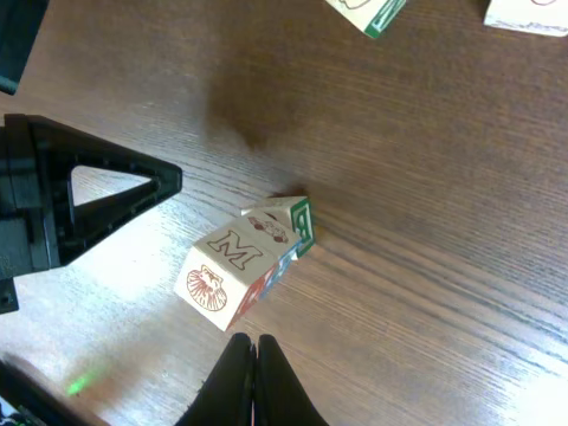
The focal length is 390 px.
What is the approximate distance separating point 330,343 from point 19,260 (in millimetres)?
185

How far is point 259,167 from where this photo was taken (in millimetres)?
239

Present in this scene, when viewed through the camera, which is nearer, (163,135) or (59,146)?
(59,146)

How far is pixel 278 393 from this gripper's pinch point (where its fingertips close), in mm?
32

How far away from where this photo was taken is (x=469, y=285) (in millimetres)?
208

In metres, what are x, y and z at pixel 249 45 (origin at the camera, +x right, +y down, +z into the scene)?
(-0.020, -0.097, 0.221)

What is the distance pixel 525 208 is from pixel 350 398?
157 millimetres

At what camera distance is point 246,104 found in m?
0.231

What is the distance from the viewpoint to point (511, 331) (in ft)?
0.675

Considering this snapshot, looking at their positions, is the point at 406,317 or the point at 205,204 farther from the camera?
the point at 205,204

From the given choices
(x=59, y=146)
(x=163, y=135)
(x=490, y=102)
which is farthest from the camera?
(x=163, y=135)

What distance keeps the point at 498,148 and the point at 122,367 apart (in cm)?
35.3

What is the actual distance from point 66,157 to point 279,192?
121 millimetres

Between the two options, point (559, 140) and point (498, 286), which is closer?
point (559, 140)

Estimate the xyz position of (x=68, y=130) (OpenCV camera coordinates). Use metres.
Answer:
(-0.097, -0.037, 0.165)

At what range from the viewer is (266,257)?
6.87 inches

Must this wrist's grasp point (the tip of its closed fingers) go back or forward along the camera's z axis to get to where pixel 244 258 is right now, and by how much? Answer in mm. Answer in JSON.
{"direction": "forward", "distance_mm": 71}

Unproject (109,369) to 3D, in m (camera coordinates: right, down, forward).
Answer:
(-0.172, 0.155, 0.364)

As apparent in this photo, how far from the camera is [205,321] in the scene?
0.961 feet

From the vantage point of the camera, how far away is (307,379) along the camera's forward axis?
26.8 cm

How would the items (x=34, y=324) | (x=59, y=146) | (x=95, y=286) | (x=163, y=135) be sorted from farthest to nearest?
(x=34, y=324) → (x=95, y=286) → (x=163, y=135) → (x=59, y=146)

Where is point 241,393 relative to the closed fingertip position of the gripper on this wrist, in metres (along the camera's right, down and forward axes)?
(0.001, -0.004, -0.029)

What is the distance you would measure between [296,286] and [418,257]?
0.078 meters

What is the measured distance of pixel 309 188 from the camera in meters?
0.229

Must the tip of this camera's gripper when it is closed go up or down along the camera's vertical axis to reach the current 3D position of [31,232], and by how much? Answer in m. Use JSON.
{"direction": "up", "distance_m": 0.026}

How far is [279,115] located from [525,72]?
118 millimetres

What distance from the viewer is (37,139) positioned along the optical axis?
0.152 metres
